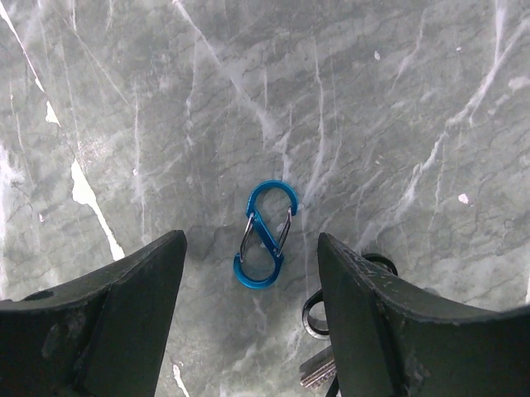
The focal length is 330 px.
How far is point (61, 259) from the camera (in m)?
0.161
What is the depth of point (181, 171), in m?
0.152
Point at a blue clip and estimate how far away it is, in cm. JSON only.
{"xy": [257, 223], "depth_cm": 15.1}
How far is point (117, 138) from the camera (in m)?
0.151
